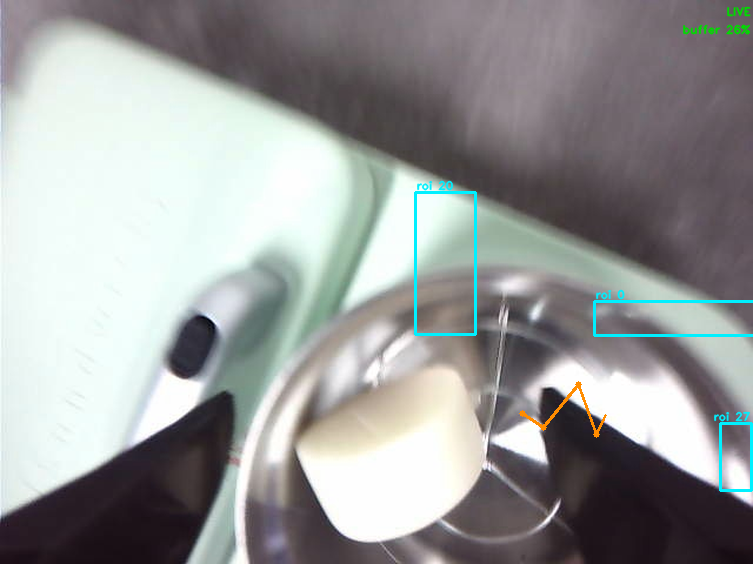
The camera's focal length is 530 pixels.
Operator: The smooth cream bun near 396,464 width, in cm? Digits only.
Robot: 5.8
